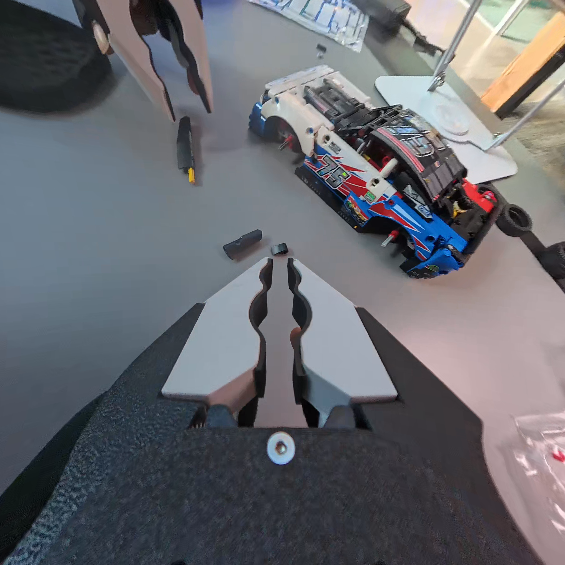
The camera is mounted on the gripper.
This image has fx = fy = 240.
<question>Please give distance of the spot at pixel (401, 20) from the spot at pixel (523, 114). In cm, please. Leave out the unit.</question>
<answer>262.4</answer>
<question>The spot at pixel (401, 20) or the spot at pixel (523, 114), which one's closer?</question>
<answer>spot at pixel (401, 20)</answer>
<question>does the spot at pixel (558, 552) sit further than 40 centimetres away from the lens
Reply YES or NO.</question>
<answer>NO.</answer>
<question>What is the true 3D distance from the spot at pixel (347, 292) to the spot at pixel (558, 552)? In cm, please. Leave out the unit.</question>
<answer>24.6</answer>
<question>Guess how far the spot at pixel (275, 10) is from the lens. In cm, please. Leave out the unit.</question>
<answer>38.6</answer>
